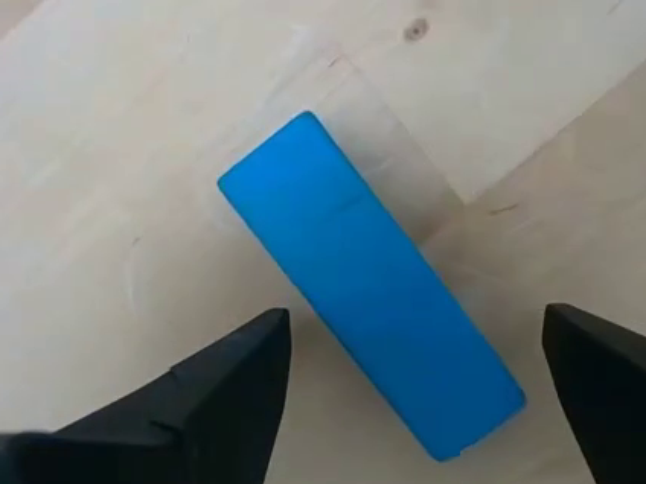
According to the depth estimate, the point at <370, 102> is 108 millimeters from the camera.
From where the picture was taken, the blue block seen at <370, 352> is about 96 millimeters away.
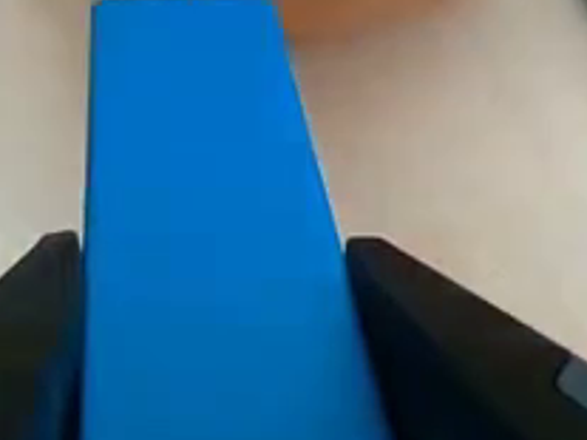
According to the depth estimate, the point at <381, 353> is 94 millimeters from the camera.
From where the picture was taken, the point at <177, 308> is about 95 millimeters away.
